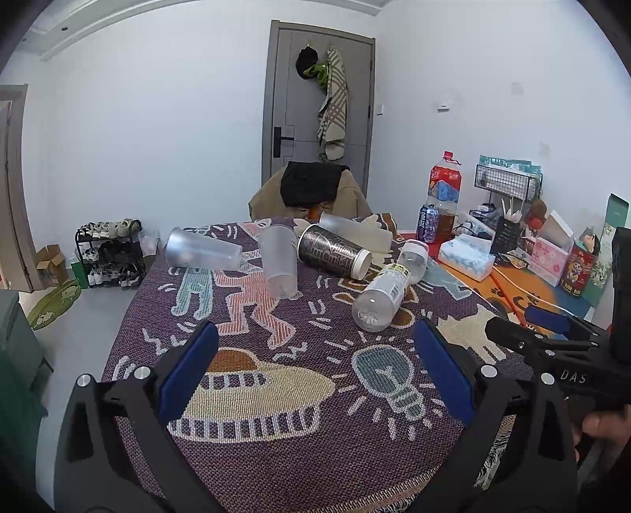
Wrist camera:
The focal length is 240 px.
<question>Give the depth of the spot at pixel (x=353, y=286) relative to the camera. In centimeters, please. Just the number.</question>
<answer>46.6</answer>
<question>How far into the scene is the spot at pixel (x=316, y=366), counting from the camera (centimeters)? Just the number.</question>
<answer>28.6</answer>
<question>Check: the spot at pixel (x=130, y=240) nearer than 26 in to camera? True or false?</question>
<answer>false</answer>
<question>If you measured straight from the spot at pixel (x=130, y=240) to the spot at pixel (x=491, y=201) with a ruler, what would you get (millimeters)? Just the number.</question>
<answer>2292</answer>
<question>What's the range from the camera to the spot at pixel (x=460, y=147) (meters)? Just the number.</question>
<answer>1.025</answer>
